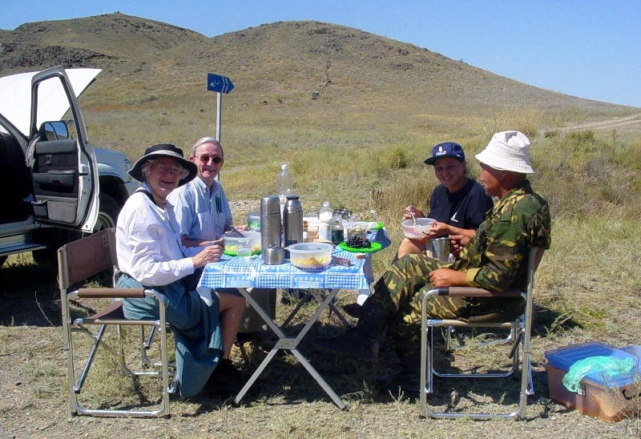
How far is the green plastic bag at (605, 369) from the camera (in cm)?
290.0
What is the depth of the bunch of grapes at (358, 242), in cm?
314.8
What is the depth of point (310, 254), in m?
2.78
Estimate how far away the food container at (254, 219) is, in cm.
357.6
